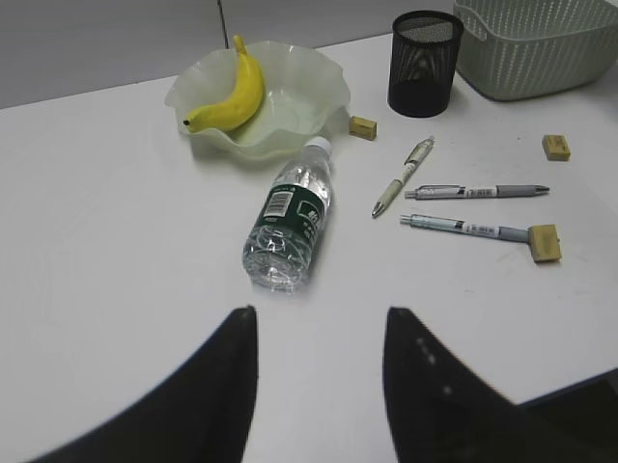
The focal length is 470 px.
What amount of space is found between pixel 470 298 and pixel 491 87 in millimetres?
309

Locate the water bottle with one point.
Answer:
[291, 217]

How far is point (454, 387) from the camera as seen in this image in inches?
3.20

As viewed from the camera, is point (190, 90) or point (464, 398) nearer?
point (464, 398)

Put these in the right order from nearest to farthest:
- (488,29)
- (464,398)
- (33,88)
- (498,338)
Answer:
(464,398) → (498,338) → (488,29) → (33,88)

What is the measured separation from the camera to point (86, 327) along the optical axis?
0.413 m

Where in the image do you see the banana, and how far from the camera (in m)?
(237, 92), 0.594 m

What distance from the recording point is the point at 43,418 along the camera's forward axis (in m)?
0.361

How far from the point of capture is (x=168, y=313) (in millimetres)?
418

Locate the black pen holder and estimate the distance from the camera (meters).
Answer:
(425, 63), 0.546 meters

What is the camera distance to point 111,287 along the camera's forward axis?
0.441m

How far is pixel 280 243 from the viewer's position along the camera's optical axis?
0.403 metres

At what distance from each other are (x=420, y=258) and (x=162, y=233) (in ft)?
0.844

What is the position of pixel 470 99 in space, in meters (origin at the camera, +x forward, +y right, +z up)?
(0.617, 0.208, 0.147)

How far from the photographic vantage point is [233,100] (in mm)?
574

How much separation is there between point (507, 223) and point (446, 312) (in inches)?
4.96

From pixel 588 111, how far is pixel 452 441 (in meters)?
0.629

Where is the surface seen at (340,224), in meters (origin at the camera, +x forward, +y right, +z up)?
(0.481, 0.031, -0.011)

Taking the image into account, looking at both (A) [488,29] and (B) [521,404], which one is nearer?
(B) [521,404]

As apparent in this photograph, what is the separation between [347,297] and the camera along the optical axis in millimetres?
421

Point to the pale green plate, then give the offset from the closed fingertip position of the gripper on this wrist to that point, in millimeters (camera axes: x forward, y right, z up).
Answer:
(309, 107), offset (497, -2, 170)
